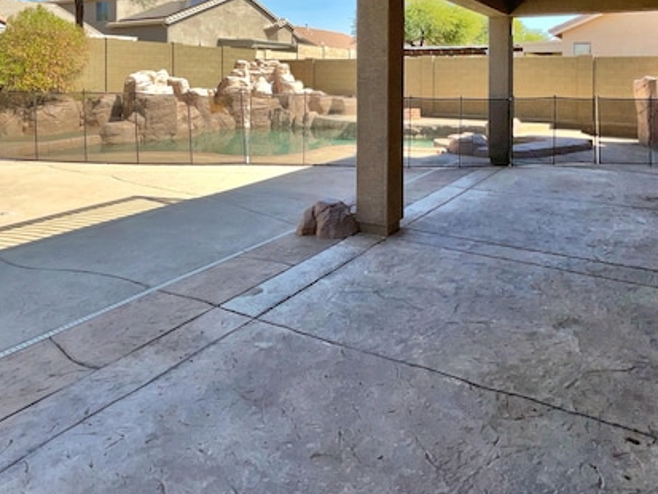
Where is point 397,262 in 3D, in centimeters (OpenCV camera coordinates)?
(54, 12, 497)

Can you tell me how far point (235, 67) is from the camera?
2330 centimetres

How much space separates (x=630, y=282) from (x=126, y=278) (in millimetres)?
3610

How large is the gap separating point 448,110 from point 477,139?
9.31m

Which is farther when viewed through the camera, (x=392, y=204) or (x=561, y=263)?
(x=392, y=204)

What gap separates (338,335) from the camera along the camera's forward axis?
3565 millimetres

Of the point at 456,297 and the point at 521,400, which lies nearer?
the point at 521,400

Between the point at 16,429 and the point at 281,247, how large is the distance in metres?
2.99

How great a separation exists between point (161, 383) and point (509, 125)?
8781 mm

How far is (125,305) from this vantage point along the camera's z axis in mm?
4122

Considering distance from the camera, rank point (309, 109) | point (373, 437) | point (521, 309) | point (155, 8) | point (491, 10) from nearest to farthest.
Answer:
point (373, 437) < point (521, 309) < point (491, 10) < point (309, 109) < point (155, 8)

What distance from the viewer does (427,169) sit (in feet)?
34.0

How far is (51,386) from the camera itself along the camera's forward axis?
3036 millimetres

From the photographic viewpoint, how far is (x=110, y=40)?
19.8 meters

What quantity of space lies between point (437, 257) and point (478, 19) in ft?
122

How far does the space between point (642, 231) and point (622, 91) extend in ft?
51.7

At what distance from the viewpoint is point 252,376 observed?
3091mm

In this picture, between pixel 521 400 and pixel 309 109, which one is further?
pixel 309 109

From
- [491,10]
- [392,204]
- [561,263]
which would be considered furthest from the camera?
[491,10]

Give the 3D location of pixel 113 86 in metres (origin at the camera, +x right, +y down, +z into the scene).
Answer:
(-6.86, -5.13, 20.08)

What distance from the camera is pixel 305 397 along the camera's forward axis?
2.88m

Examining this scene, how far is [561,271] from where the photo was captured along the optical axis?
15.2 feet

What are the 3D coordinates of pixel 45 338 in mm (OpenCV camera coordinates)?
(-1595, 511, 3632)
